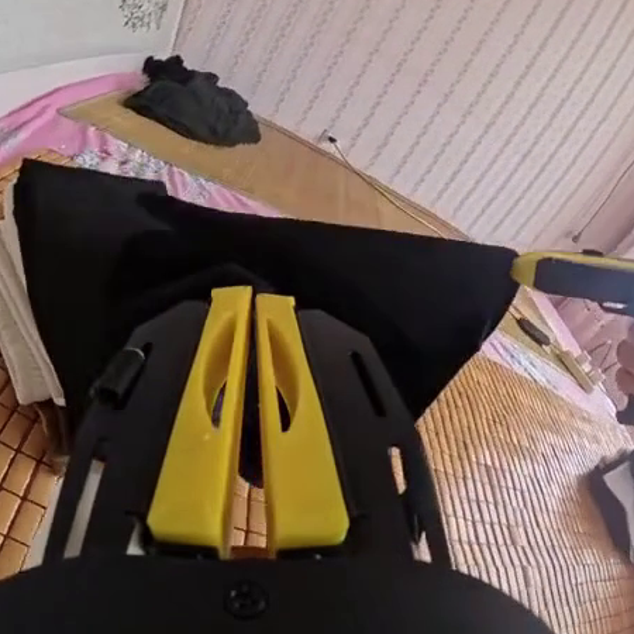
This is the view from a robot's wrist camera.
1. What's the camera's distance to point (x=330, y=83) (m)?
1.48 metres
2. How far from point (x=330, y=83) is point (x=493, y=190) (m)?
0.92 metres
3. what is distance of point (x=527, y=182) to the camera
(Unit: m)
1.73 metres
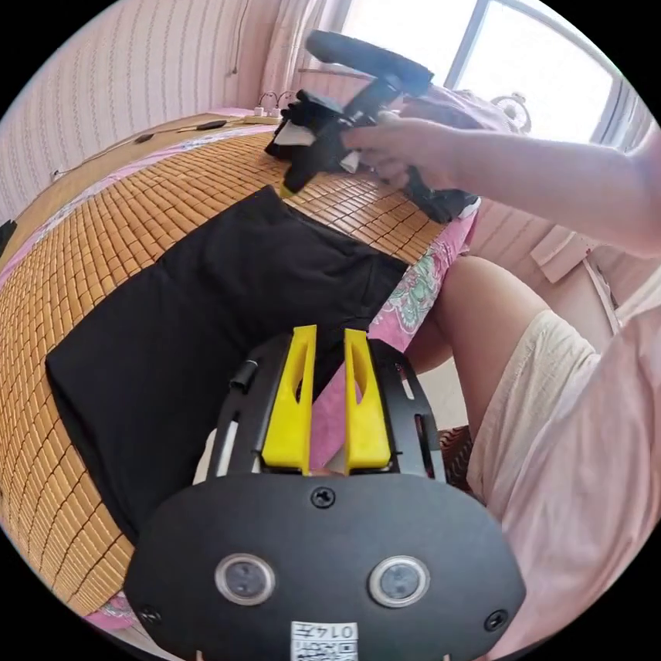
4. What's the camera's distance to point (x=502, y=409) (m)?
0.18 metres
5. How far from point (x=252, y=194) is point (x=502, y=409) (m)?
0.47 metres
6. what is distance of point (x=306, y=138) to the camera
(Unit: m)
0.40 metres
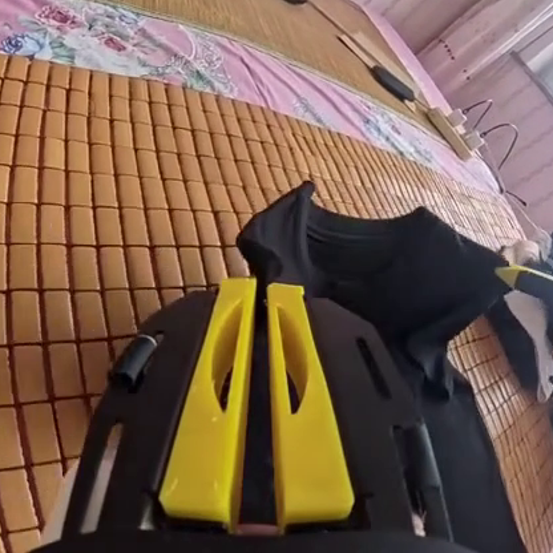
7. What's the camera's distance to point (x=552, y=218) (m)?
1.34 metres
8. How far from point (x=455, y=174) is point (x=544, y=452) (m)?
0.60 metres
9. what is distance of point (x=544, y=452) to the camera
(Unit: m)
0.48 metres
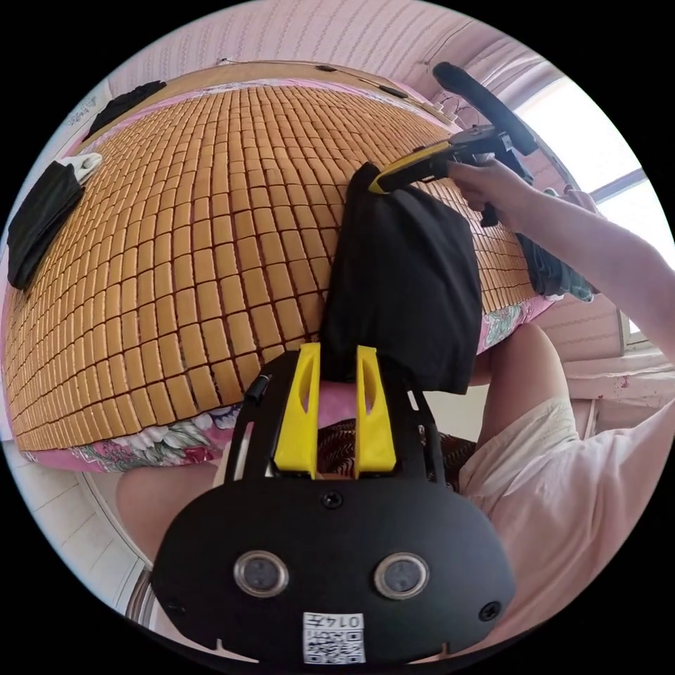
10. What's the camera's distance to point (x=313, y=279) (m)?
0.18 metres
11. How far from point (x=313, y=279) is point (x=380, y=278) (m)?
0.07 metres
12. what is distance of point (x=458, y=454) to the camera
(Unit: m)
0.31 metres
